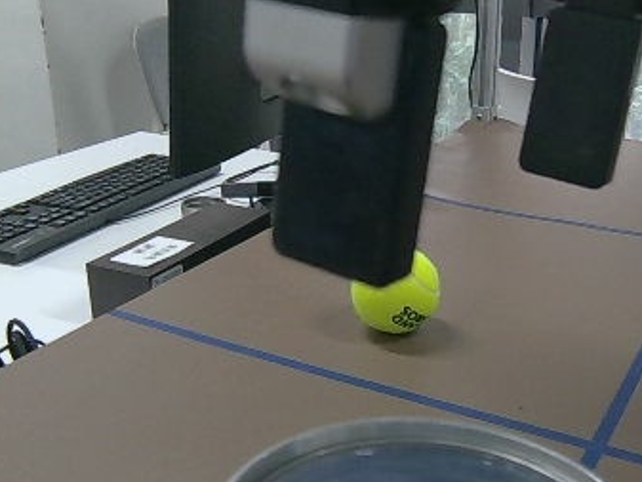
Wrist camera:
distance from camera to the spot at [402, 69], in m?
roughly 0.136 m
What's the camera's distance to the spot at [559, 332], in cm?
roughly 67.9 cm
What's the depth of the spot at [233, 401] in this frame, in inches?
roughly 23.5 in
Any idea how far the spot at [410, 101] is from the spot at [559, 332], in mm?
roughly 575 mm
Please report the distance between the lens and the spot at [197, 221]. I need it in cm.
roughly 103.8 cm
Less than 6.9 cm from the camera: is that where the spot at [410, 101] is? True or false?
false
